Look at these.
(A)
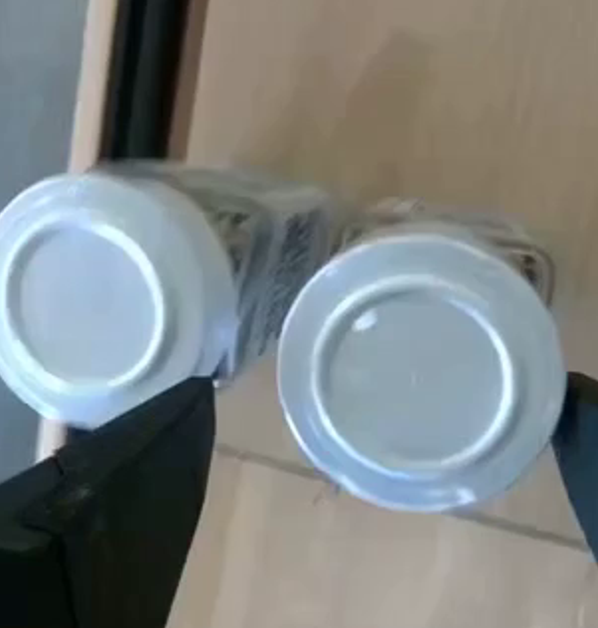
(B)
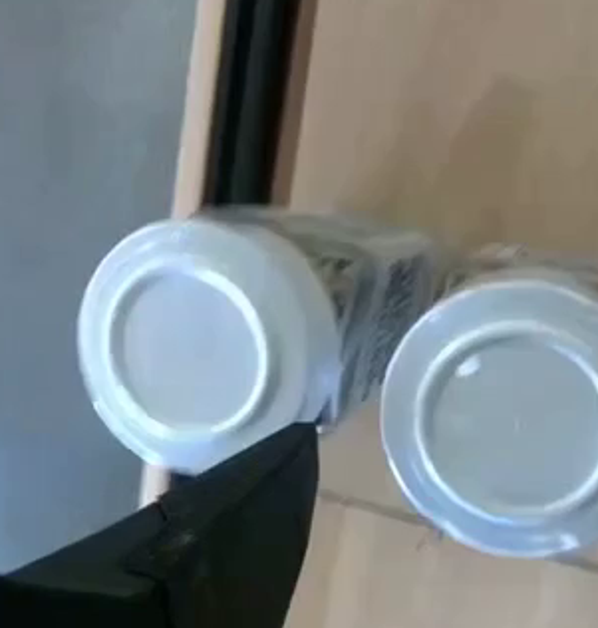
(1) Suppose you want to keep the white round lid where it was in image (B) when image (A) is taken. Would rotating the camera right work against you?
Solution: Yes
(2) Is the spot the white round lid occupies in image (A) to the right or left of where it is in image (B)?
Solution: Left
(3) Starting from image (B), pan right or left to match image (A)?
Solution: Right
